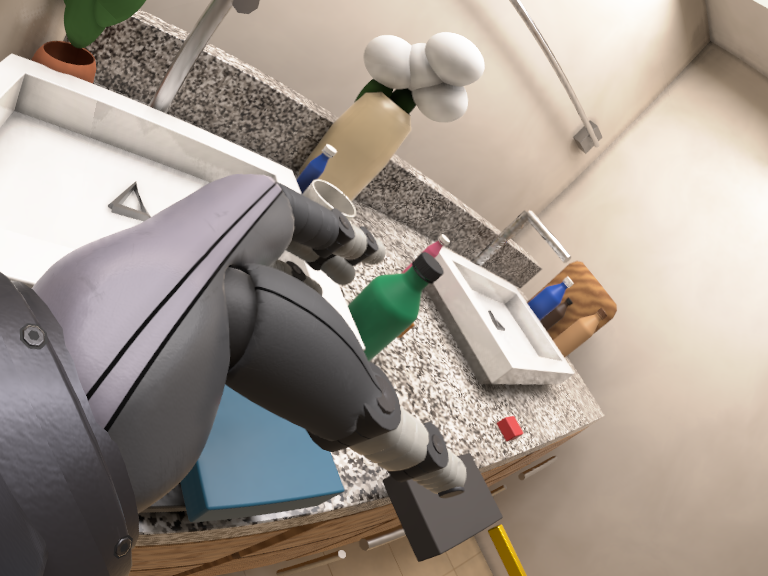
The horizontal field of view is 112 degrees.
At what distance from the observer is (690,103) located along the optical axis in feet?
4.469

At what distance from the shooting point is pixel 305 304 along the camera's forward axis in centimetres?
8.2

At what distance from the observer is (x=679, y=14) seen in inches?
43.53

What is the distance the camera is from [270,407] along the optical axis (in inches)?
3.30

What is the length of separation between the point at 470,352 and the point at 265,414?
0.542m

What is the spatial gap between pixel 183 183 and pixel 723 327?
180.7 centimetres

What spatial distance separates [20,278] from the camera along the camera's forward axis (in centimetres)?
16.3

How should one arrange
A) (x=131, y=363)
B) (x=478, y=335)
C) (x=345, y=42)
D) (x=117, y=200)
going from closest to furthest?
(x=131, y=363)
(x=117, y=200)
(x=478, y=335)
(x=345, y=42)

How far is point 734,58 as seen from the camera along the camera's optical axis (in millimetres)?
1178

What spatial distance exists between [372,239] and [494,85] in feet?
4.132

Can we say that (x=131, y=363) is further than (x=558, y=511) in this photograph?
No

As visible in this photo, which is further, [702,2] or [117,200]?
[702,2]

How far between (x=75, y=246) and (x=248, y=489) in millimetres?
248

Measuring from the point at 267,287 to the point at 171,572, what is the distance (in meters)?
0.705

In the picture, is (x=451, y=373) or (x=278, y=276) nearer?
(x=278, y=276)

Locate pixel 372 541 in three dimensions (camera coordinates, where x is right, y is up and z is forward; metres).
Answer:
(-0.018, -0.390, 0.517)

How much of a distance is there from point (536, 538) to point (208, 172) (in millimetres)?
1914

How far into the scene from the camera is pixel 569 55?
1.166m

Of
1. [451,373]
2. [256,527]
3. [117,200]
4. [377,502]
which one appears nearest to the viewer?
[256,527]

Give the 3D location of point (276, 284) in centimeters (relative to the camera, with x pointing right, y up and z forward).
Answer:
(-2.2, 0.1, 7.9)

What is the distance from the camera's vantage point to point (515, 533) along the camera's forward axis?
1552 mm

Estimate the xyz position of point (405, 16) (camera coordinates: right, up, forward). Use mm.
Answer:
(59, 747, 900)

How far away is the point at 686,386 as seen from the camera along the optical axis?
4.033 ft
